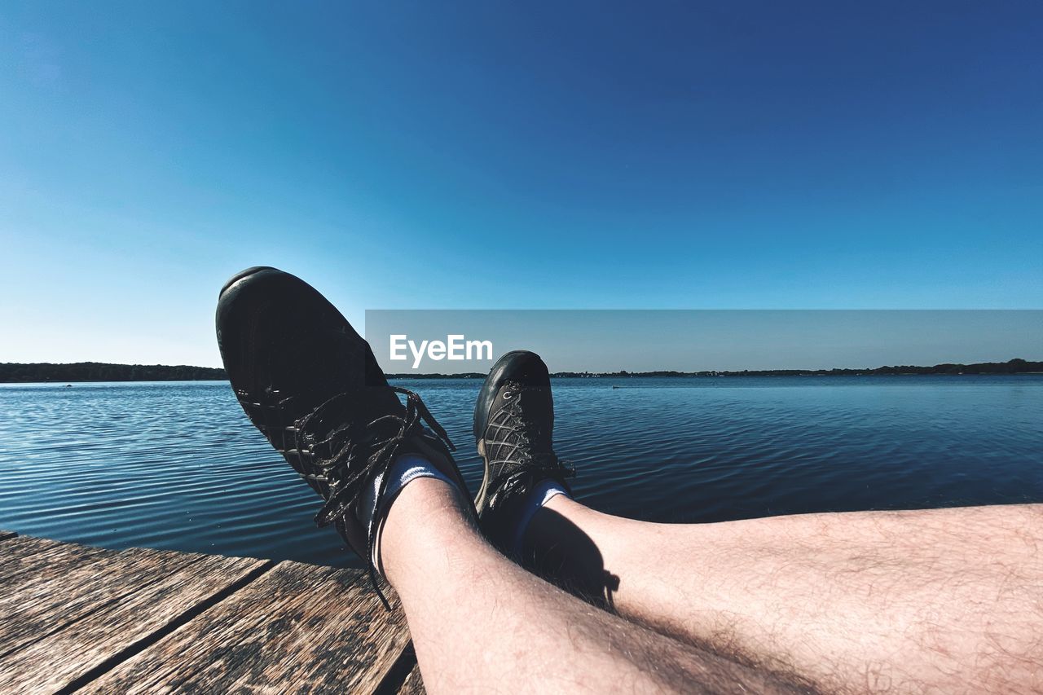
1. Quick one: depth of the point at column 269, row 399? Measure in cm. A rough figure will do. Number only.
38
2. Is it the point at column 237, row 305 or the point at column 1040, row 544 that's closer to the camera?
point at column 1040, row 544
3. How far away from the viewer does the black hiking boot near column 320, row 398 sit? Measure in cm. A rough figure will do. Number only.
38
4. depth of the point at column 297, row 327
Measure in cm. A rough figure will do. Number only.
41
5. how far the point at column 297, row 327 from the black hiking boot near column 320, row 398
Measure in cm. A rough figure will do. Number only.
7
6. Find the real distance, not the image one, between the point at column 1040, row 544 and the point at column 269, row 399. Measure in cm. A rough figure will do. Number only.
47
